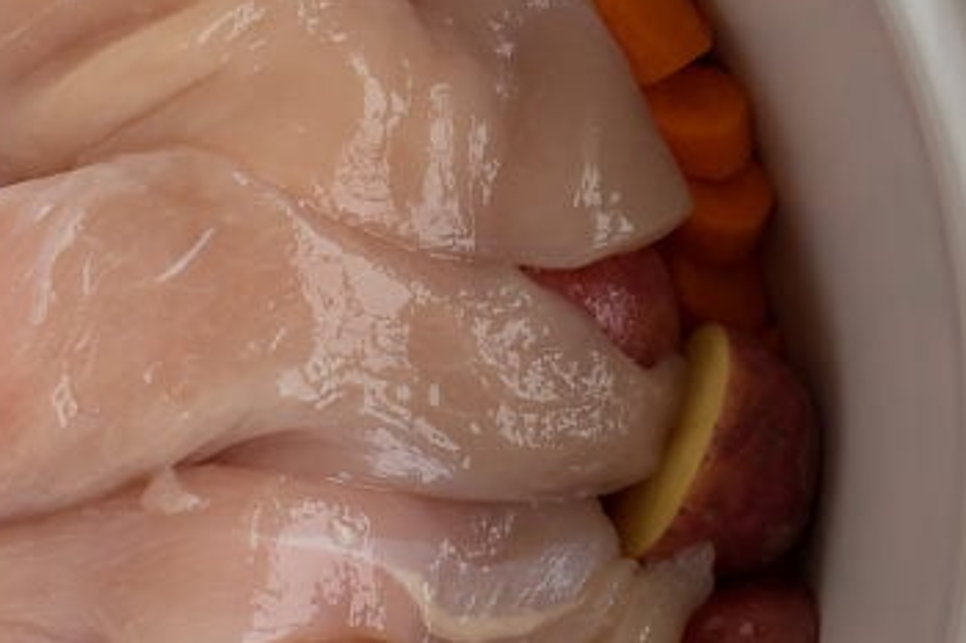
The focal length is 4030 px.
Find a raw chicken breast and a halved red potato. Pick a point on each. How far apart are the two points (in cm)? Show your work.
Raw chicken breast: at (175, 354), depth ≈ 72.6 cm
Halved red potato: at (730, 459), depth ≈ 73.5 cm
Difference across the image ≈ 10.3 cm
Depth difference = 73.5 - 72.6 = 0.9 cm
Straight-line distance = √(difference across the image² + depth difference²) = √(10.3² + 0.9²) = 10.3 cm
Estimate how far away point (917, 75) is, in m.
0.670
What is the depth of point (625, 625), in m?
0.746
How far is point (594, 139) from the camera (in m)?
0.742
